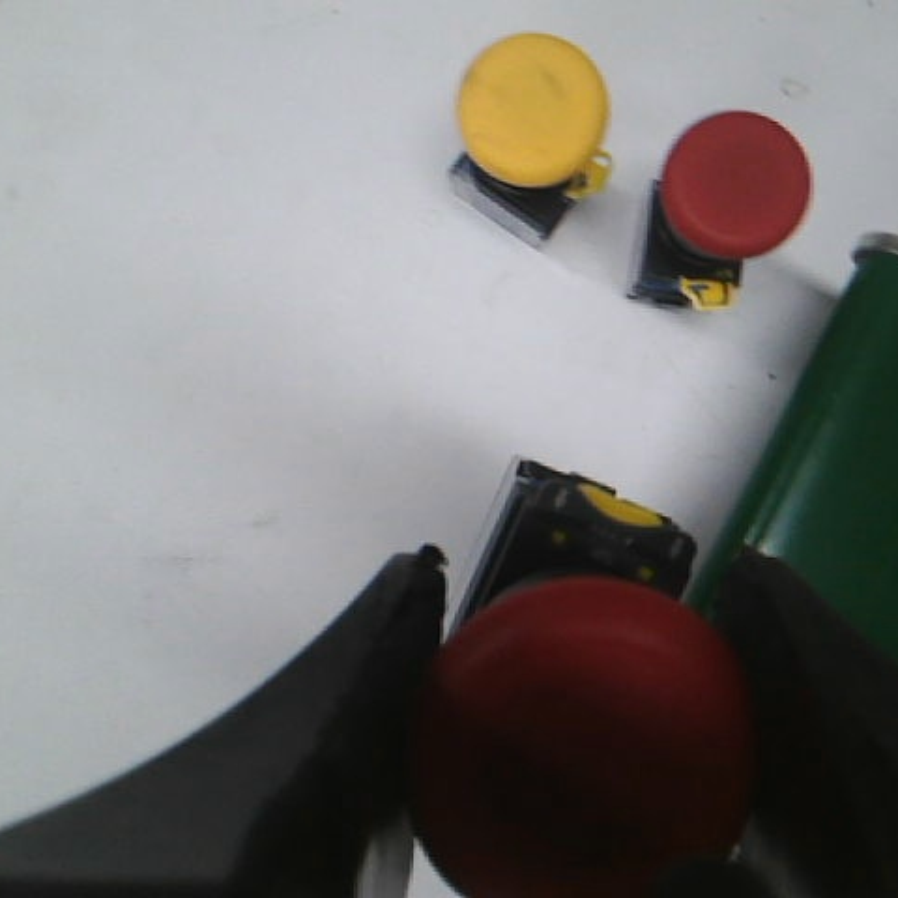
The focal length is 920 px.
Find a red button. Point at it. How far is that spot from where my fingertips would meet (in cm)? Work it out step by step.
Where the fingertips would meet: pixel (580, 672), depth ≈ 11.6 cm
Red button: pixel (738, 169), depth ≈ 22.9 cm
Forward = object depth - fingertip depth = 22.9 - 11.6 = 11.3 cm
Right of the fingertips ≈ 3.9 cm
Down from the fingertips ≈ -9.3 cm
Distance = √(forward² + right² + down²) = √(11.3² + 3.9² + (-9.3)²) = 15.1 cm
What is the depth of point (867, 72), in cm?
31.5
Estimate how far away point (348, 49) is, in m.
0.297
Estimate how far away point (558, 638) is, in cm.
9.3
